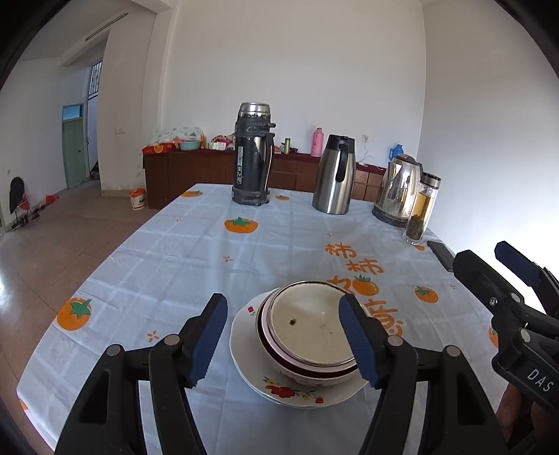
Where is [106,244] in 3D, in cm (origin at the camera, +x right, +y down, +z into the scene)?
(-181.5, 3.6, 167.2)

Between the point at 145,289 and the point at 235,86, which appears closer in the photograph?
the point at 145,289

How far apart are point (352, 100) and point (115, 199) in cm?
379.1

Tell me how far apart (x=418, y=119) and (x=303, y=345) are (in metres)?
3.080

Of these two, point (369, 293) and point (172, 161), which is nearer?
point (369, 293)

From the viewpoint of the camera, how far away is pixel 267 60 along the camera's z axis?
191.5 centimetres

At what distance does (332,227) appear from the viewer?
23.25 inches

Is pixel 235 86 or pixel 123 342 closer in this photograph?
pixel 123 342

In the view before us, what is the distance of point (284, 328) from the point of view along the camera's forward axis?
22.6 cm

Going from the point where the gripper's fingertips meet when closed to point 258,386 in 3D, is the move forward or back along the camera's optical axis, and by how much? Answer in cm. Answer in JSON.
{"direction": "forward", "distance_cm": 3.6}

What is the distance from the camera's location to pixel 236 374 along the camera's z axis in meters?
0.213

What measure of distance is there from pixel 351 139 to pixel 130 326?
0.709 metres

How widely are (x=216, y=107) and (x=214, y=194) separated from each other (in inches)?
87.65

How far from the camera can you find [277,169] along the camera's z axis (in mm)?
2245

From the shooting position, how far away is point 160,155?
7.022 ft

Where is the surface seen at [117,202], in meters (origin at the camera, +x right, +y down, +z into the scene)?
(-2.579, -0.609, 2.613)

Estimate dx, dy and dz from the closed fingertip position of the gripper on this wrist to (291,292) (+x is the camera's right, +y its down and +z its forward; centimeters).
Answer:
(1.1, 2.0, 9.8)

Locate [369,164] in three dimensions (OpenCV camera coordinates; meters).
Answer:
(1.122, -0.976, 2.461)

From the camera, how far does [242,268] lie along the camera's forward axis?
394 mm

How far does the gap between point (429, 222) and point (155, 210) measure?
11.269 feet

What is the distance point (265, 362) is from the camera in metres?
0.204

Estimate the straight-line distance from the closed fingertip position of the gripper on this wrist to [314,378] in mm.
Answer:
85

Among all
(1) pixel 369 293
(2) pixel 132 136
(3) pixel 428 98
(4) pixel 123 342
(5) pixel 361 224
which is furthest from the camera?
(2) pixel 132 136

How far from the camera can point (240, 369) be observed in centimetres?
18.2

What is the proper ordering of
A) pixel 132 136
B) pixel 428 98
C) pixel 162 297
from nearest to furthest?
pixel 162 297, pixel 428 98, pixel 132 136

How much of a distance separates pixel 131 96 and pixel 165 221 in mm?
3264

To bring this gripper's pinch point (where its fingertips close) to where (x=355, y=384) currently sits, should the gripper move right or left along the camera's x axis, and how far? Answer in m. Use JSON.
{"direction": "right", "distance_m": 0.075}
